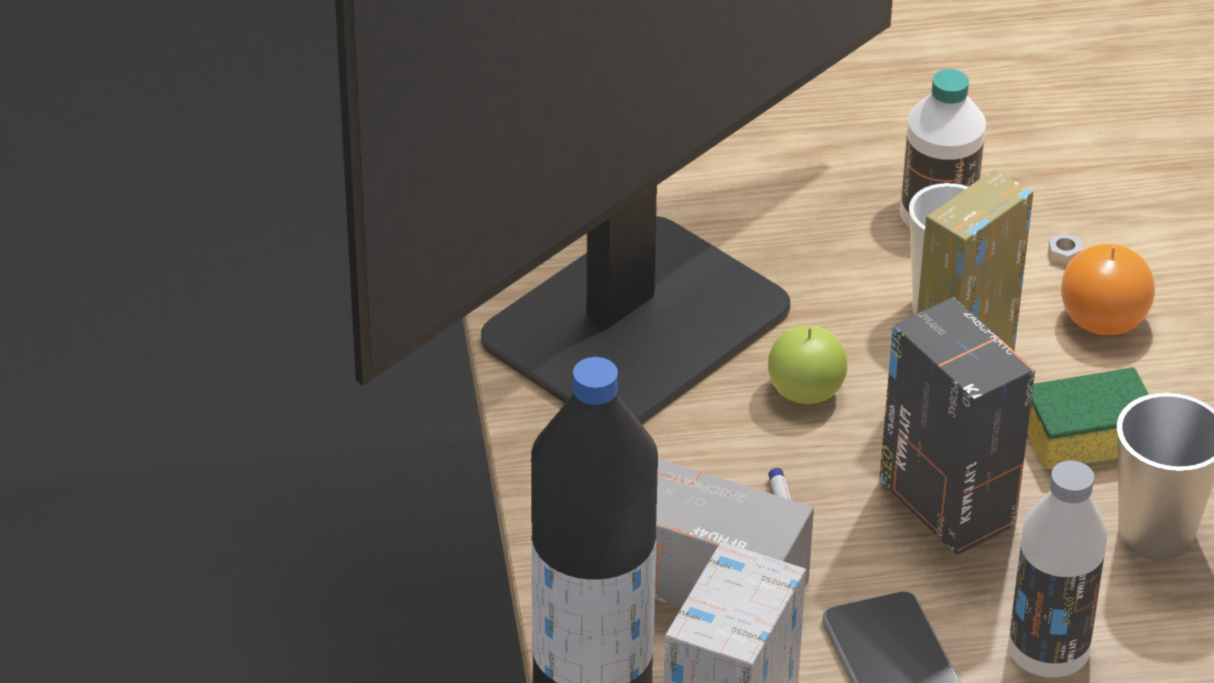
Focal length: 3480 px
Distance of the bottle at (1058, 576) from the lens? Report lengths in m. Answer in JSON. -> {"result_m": 2.49}
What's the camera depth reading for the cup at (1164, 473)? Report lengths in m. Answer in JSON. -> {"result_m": 2.58}
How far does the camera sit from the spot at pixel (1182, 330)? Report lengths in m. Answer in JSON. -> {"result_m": 2.85}
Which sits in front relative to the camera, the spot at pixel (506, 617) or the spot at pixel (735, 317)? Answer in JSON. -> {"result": "spot at pixel (735, 317)"}
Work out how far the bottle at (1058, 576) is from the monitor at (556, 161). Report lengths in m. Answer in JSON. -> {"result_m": 0.49}
